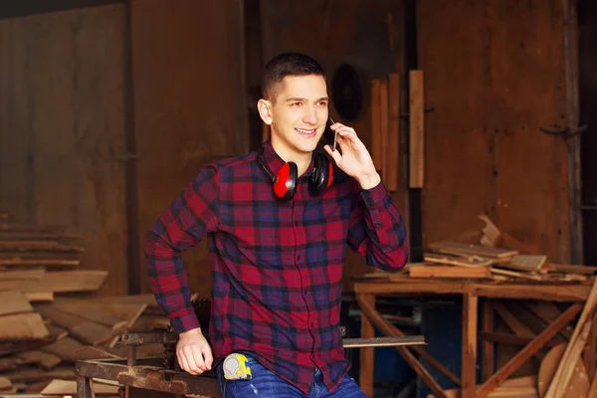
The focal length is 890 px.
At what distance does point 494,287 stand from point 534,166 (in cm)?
156

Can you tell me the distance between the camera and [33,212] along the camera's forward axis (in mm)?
10266

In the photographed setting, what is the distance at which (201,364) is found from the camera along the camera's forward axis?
10.8ft

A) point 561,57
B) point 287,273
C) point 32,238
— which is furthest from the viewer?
point 32,238

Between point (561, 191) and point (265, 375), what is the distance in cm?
519

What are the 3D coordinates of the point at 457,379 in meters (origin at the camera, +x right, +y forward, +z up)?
(1.27, 7.17, -1.45)

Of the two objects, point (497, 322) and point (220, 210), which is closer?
point (220, 210)

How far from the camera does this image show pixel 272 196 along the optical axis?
3.39m

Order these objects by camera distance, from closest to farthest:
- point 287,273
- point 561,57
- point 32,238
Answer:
point 287,273 → point 561,57 → point 32,238

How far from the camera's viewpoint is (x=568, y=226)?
768 cm

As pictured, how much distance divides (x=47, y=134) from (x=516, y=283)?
5.93 metres

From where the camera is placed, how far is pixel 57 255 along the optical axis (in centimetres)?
943

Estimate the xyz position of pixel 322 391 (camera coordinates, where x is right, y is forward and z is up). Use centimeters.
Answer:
(9, 326, -70)

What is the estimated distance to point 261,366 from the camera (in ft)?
10.4

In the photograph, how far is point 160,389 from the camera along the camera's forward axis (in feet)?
12.6

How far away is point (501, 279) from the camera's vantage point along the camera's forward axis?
6.79 meters

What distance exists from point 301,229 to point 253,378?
1.97 ft

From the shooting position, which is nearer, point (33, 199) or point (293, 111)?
point (293, 111)

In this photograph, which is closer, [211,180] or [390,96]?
[211,180]

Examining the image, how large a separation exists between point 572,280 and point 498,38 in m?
2.43

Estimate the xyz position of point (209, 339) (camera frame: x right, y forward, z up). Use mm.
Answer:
(-342, 3432, -541)

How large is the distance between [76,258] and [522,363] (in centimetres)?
485

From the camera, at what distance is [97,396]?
21.5 ft
